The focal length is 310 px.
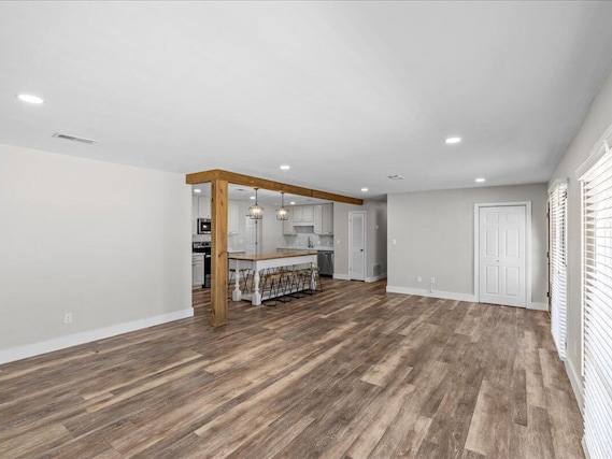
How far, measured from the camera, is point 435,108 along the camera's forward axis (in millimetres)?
2375

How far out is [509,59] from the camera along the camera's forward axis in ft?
5.57

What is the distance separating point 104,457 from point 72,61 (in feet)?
7.98

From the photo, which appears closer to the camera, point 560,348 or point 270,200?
point 560,348

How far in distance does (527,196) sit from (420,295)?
2906 mm

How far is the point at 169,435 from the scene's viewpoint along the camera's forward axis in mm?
2186

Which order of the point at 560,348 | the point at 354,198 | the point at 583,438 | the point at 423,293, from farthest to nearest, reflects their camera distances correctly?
the point at 354,198, the point at 423,293, the point at 560,348, the point at 583,438

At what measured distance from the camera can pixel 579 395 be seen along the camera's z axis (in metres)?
2.63

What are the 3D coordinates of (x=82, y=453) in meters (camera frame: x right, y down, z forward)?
(-1.48, 1.47, 2.01)

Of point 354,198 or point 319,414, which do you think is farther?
point 354,198

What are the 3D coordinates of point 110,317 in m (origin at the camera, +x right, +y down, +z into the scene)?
(-2.73, 1.23, 4.26)

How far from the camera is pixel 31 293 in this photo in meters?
3.58

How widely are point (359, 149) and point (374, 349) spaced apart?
242 centimetres

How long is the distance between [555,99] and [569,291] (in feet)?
6.54

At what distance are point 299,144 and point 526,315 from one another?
16.6 feet

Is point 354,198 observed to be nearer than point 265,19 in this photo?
No

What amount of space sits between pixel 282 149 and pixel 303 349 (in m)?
2.43

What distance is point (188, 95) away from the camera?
2.15 metres

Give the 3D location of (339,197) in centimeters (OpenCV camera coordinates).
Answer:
(85, -83, 794)

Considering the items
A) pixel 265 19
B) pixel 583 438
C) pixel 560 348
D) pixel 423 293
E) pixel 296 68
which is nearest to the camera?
pixel 265 19

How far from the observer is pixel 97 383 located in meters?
2.95

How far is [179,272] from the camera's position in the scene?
5134mm

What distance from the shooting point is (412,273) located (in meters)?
7.23
